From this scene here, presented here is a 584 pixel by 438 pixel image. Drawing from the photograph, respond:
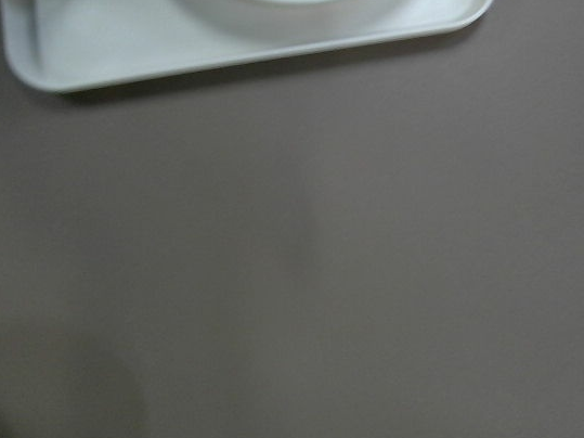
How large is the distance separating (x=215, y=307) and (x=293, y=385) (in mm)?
64

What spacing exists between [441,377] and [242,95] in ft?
0.68

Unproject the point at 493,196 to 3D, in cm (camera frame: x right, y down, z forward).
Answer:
(12.1, -1.3, 29.7)

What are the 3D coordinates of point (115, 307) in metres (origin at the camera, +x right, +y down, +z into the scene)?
(-0.105, 0.053, 0.304)

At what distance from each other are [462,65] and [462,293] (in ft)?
0.46

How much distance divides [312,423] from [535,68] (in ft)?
0.83

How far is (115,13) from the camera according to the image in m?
0.32

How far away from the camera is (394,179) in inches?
11.87

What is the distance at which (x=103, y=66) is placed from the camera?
318 millimetres

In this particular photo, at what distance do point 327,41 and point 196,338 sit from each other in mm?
197

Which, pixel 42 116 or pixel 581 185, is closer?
pixel 581 185

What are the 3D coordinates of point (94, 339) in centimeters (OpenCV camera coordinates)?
(-11.7, 7.1, 30.3)

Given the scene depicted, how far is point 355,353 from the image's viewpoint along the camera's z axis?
11.50 inches

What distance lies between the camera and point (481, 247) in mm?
294

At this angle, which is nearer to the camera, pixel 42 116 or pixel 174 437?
pixel 174 437

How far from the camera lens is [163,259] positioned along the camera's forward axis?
0.31 meters

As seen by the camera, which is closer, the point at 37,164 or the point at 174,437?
the point at 174,437

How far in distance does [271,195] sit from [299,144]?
36 mm

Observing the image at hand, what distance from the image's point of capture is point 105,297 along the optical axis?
0.30 m

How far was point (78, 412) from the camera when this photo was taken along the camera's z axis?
0.982 ft

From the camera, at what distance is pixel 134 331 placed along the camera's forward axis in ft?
0.99
